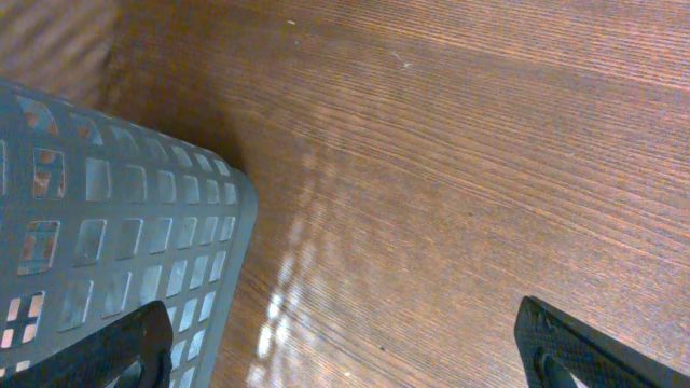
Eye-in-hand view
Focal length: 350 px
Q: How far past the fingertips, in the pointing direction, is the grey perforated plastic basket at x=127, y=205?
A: 10.3 centimetres
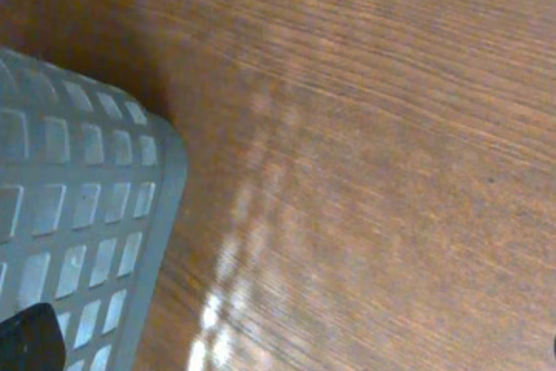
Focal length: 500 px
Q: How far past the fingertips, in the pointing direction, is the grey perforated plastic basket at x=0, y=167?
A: 10.3 centimetres
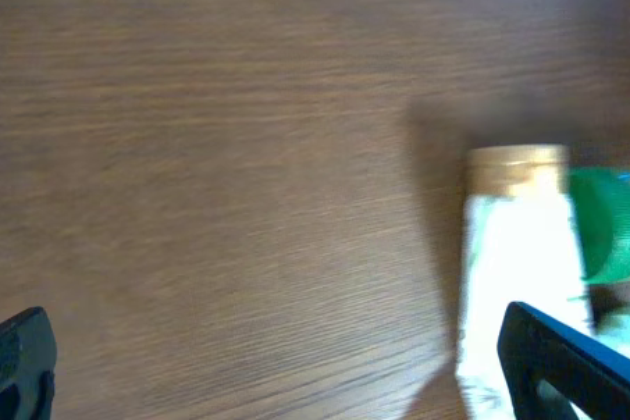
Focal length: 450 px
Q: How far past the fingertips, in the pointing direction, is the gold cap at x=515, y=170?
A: 14.8 centimetres
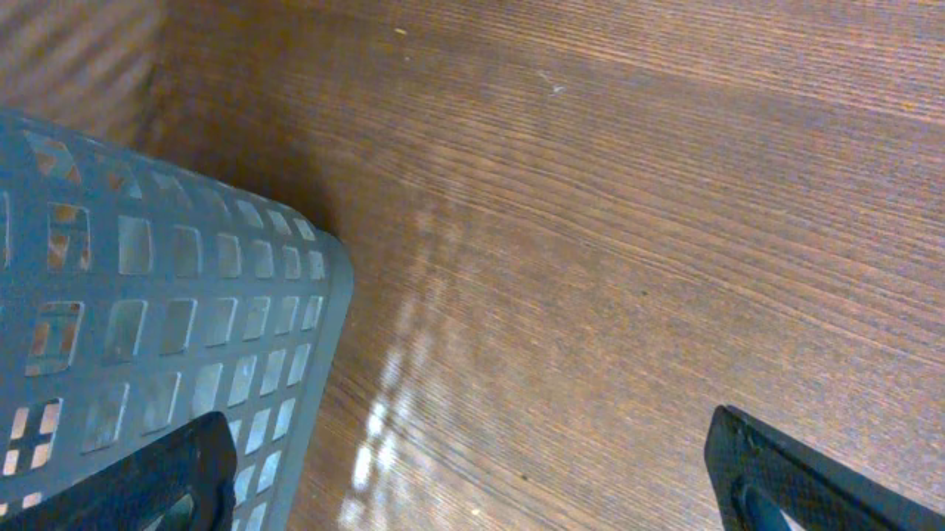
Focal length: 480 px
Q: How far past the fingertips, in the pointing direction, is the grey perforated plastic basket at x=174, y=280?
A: 10.3 centimetres
